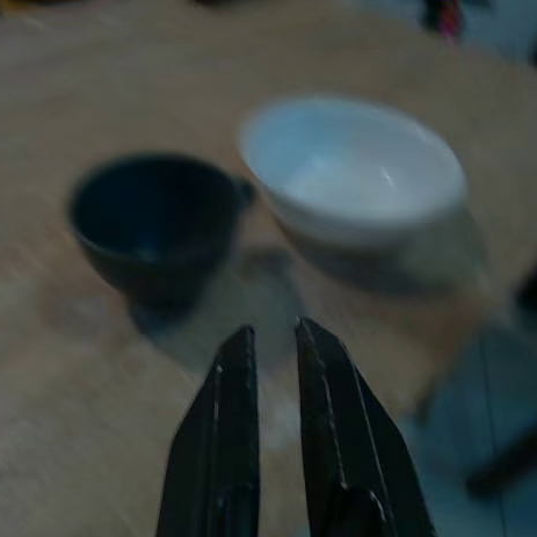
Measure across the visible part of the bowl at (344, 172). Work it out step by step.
True span ≈ 15.5 cm
Endpoints: (243, 158), (465, 190)
Apparent span = √((465 − 243)² + (190 − 158)²) = 224 px
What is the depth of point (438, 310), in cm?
30.8
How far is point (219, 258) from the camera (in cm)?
25.1
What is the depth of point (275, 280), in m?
0.316
